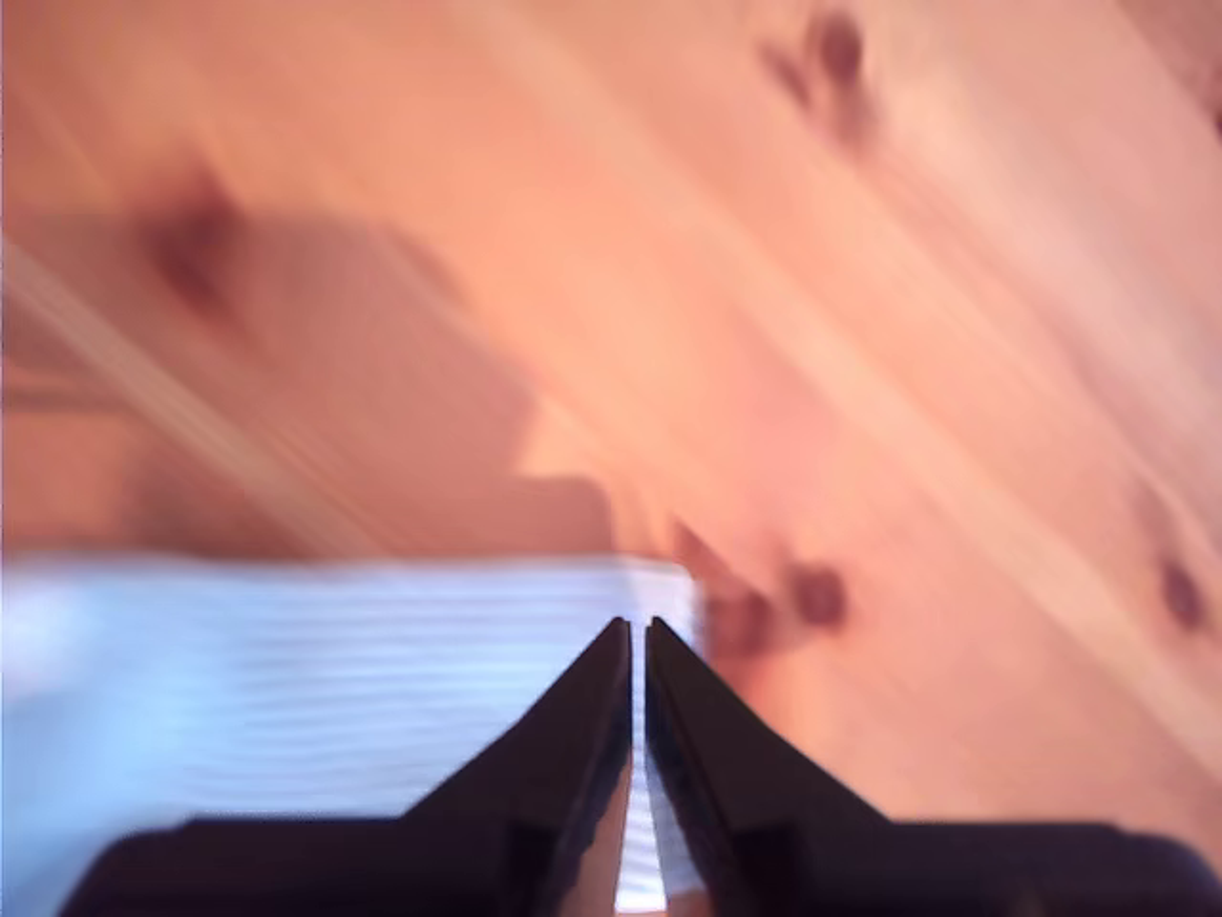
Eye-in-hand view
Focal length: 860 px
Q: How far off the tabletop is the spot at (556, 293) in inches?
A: 0.0
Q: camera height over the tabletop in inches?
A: 7.0
